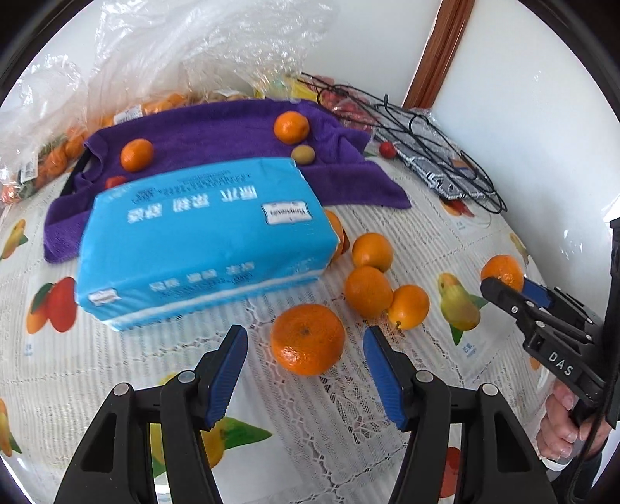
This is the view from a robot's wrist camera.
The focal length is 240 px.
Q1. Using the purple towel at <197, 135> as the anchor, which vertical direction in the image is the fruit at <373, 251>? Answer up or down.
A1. down

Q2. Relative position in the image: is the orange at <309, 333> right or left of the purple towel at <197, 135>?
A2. right

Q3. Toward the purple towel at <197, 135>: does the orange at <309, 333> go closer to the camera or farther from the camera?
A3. farther

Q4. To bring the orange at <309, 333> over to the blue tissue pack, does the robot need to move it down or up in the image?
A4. up

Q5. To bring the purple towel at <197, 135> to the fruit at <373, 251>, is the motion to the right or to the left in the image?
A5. right

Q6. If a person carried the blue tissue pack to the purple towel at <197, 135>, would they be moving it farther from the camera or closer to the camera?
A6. farther

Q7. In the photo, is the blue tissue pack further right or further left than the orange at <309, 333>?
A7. left

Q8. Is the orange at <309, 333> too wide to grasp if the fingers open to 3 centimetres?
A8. yes

